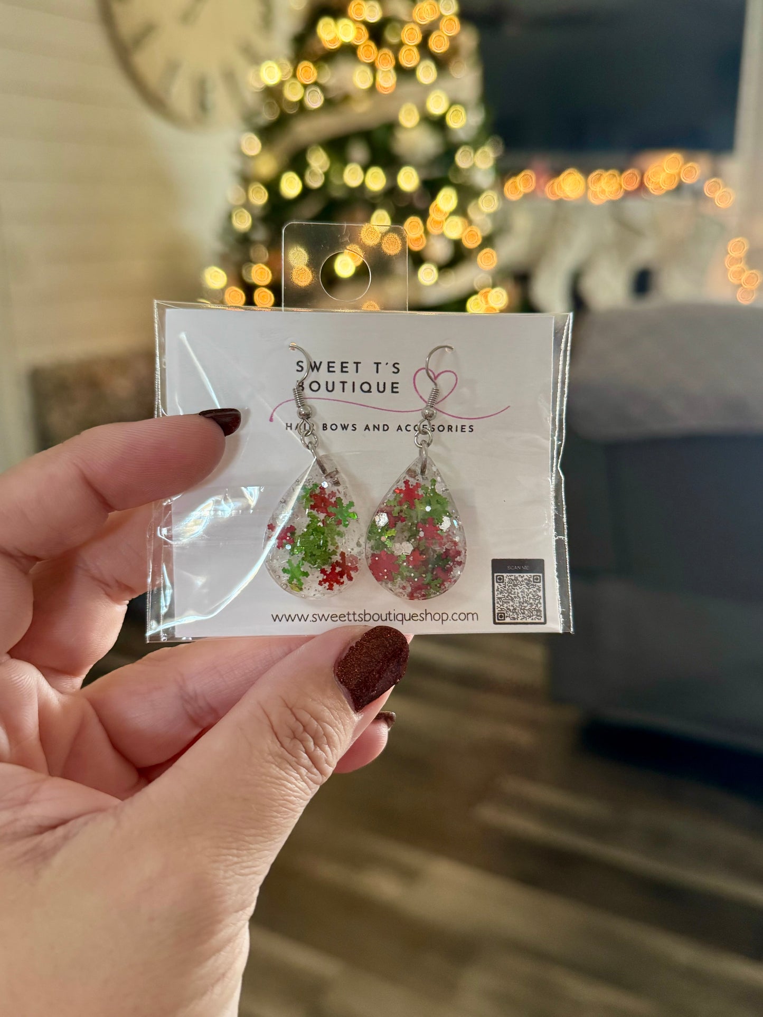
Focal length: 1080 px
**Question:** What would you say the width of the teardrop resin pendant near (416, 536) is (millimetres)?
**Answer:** About 24mm

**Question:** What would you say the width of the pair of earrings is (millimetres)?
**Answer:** About 47mm

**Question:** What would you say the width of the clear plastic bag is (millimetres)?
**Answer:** About 101mm

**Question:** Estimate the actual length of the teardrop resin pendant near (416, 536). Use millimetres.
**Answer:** About 35mm

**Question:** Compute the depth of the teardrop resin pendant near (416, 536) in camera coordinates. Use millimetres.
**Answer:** About 264mm

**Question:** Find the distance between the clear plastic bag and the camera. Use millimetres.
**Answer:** About 267mm

